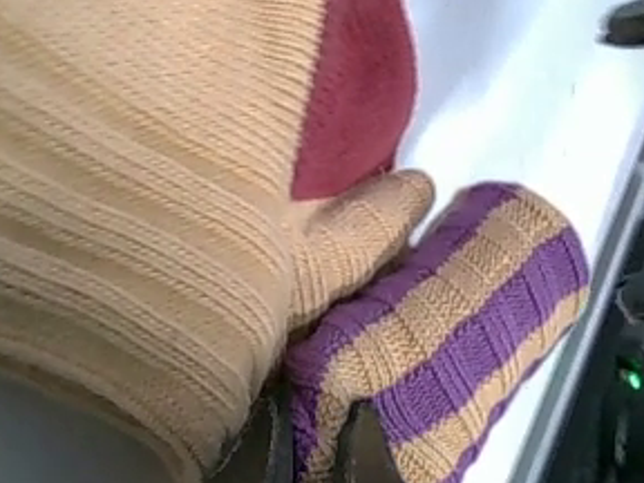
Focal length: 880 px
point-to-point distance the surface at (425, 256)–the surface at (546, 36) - 148mm
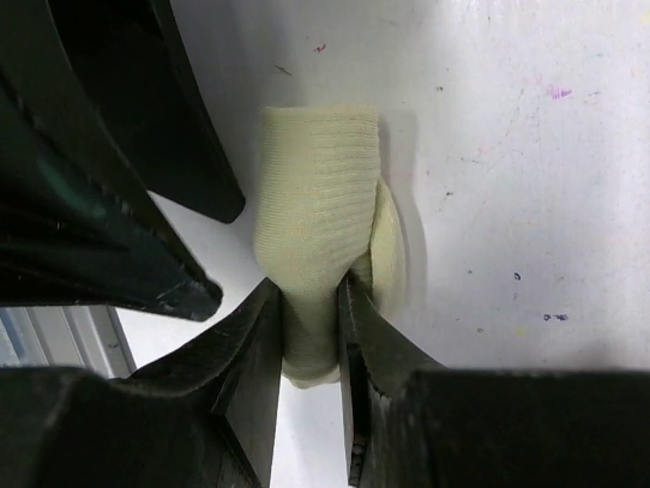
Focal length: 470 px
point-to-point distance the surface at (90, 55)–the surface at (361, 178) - 78mm
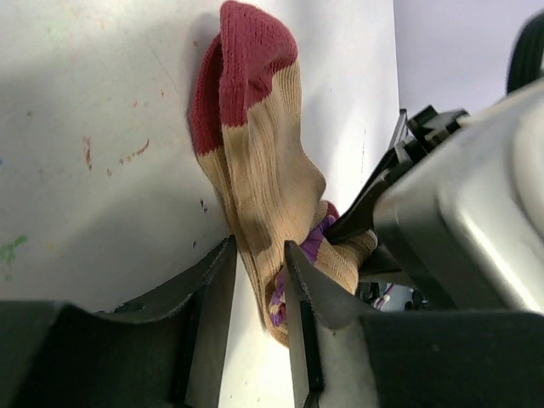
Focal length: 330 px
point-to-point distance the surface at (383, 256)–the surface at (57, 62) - 174mm
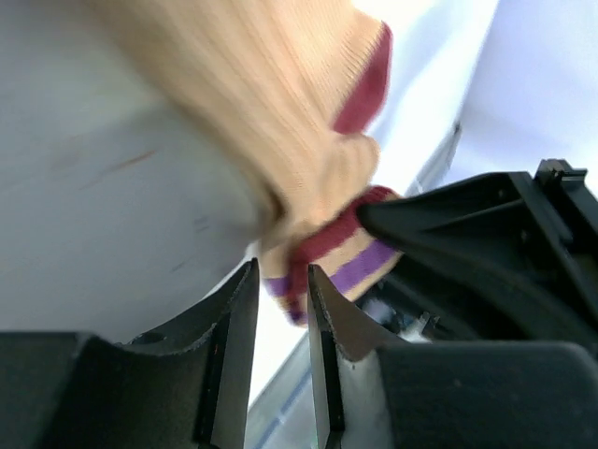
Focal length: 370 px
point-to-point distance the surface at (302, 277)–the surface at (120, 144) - 107mm
